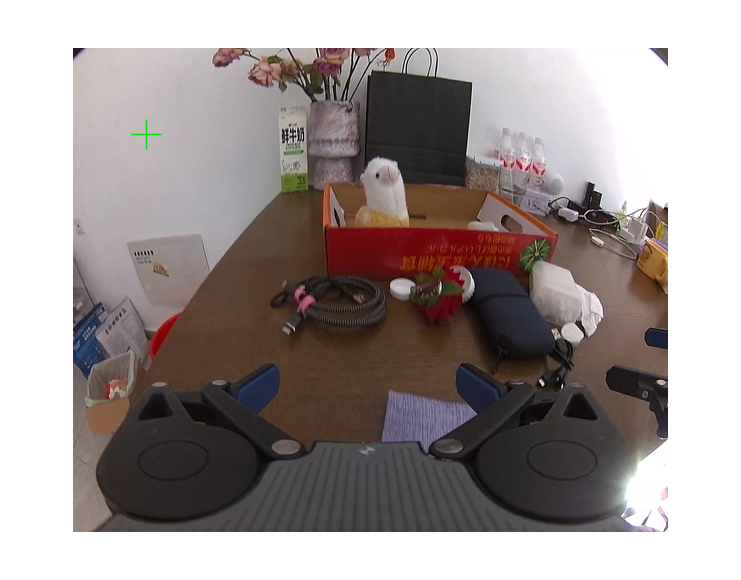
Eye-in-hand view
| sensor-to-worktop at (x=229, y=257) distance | 38.7 cm. |
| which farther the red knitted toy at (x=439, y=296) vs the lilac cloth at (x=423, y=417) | The red knitted toy. |
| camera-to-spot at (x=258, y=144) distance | 68.4 cm. |
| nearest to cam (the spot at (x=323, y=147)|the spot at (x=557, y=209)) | The spot at (x=323, y=147). |
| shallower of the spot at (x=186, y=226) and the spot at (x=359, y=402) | The spot at (x=359, y=402). |
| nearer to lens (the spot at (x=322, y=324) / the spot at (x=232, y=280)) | The spot at (x=322, y=324). |
